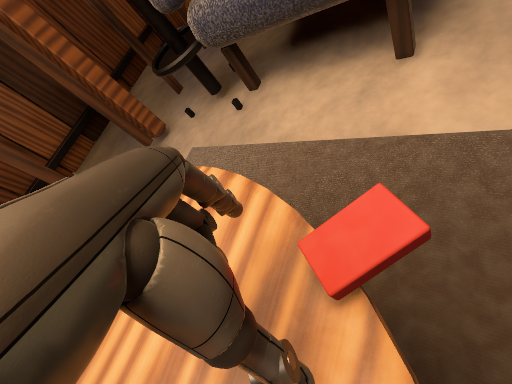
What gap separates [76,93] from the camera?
1281mm

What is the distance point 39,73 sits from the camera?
2001 mm

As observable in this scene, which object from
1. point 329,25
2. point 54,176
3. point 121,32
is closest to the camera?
point 54,176

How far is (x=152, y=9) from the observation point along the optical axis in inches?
44.68

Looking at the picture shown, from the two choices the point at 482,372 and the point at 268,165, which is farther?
the point at 268,165

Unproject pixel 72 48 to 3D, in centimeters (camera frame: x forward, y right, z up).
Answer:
(122.7, -84.5, 66.1)

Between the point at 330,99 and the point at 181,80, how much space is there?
1349mm

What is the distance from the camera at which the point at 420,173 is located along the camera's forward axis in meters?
0.733

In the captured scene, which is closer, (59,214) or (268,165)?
(59,214)

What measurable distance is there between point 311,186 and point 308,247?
2.265ft

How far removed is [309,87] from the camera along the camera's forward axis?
3.844 feet

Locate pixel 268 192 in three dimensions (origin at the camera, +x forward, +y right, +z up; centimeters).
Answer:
(32.2, 1.5, -0.1)

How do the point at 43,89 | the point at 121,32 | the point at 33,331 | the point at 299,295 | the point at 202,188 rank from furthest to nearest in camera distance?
the point at 43,89 → the point at 121,32 → the point at 299,295 → the point at 202,188 → the point at 33,331

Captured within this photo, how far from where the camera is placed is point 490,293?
1.782ft

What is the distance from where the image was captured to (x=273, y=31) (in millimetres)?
1603

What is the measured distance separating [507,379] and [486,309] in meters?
0.116

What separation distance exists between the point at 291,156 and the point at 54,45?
3.786ft

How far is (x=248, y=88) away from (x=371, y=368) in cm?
138.1

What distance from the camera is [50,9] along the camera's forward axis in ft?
6.651

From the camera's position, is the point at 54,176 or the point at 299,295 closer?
the point at 299,295

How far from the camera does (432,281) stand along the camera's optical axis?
603 mm

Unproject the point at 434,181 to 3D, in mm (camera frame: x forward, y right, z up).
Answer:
(704, 472, 28)

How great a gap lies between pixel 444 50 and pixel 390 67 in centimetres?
16.3
